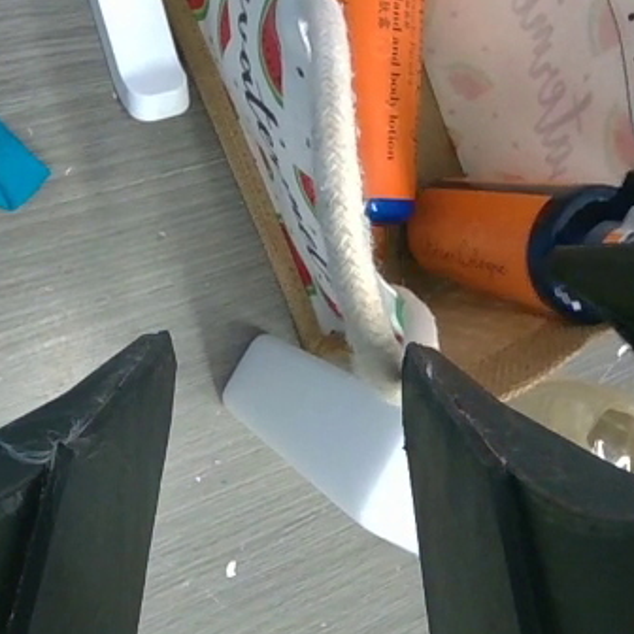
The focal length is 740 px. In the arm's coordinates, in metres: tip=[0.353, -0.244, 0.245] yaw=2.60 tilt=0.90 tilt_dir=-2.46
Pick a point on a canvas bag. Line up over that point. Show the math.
Canvas bag: pixel (261, 38)
Going straight down, the gripper lands at: (102, 275)
Offset right in the picture: about 0.042 m
Offset up in the picture: about 0.095 m
Picture right, in the arm's axes = (cos(yaw), sin(yaw)) = (cos(2.60), sin(2.60)) = (-0.857, 0.516)
Picture up, in the arm's axes = (-sin(yaw), cos(yaw)) = (-0.516, -0.857)
Move = offset right * picture right + offset up * picture up = 0.042 * (-0.857, 0.516) + 0.095 * (-0.516, -0.857) = (-0.085, -0.060) m
New position = tip + move = (0.353, -0.244) + (-0.085, -0.060) = (0.268, -0.304) m
Length of the move = sqrt((-0.085)^2 + (-0.060)^2) = 0.104 m
Lined up before the move (within 0.02 m)? 0.104 >= 0.02, so no
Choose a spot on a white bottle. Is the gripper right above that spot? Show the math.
White bottle: pixel (608, 421)
Going straight down, the gripper lands at: (102, 275)
Offset right in the picture: about 0.185 m
Offset up in the picture: about -0.055 m
Picture right, in the arm's axes = (cos(yaw), sin(yaw)) = (cos(2.60), sin(2.60)) = (-0.857, 0.516)
Picture up, in the arm's axes = (-sin(yaw), cos(yaw)) = (-0.516, -0.857)
Move = offset right * picture right + offset up * picture up = 0.185 * (-0.857, 0.516) + (-0.055) * (-0.516, -0.857) = (-0.130, 0.143) m
New position = tip + move = (0.353, -0.244) + (-0.130, 0.143) = (0.223, -0.101) m
Length of the move = sqrt((-0.130)^2 + 0.143^2) = 0.193 m
Lined up (within 0.02 m)? 0.193 >= 0.02, so no
